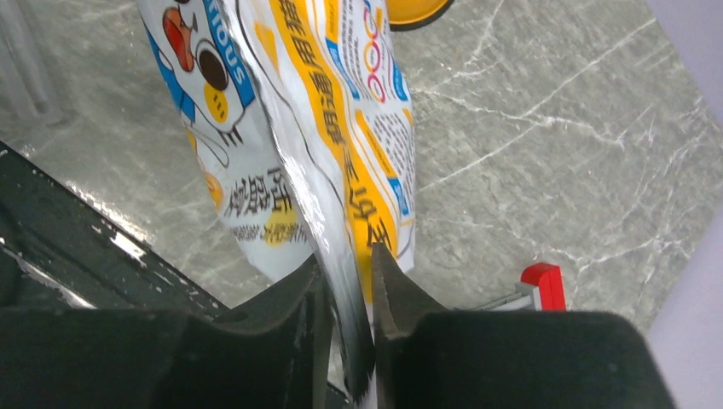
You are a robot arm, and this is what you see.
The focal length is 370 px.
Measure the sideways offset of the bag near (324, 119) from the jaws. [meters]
left by 0.011 m
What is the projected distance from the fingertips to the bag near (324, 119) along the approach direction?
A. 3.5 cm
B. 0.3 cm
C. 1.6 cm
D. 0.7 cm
A. 3.5 cm
